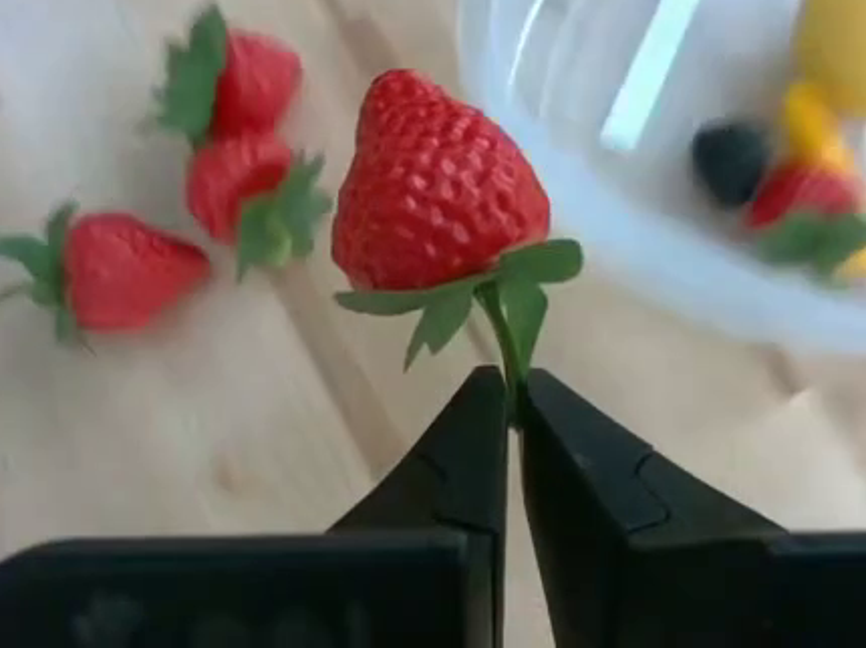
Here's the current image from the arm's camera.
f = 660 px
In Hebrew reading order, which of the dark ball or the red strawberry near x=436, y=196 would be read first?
the dark ball

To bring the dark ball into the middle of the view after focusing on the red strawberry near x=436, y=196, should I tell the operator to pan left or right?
right

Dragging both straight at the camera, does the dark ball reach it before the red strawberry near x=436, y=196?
no

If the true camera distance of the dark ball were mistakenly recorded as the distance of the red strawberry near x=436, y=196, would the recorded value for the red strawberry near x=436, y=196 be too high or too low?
too high

